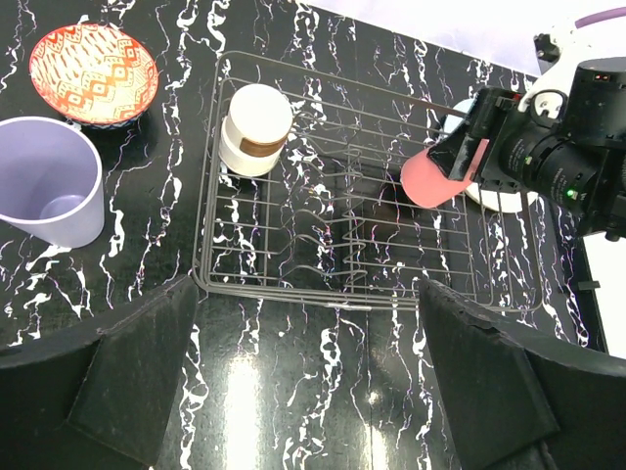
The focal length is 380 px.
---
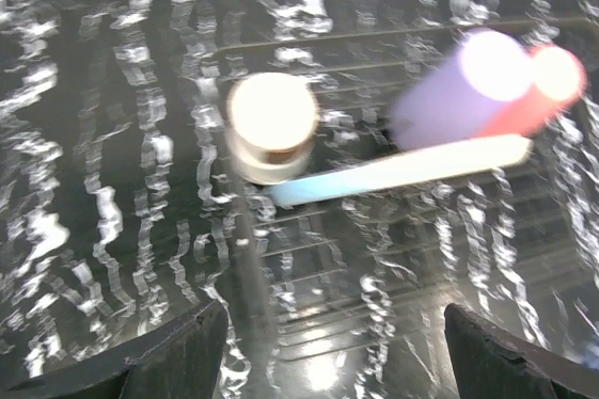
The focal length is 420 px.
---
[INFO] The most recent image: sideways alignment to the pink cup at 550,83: Right by 7.4 inches
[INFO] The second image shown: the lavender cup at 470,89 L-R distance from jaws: Right by 4.1 inches
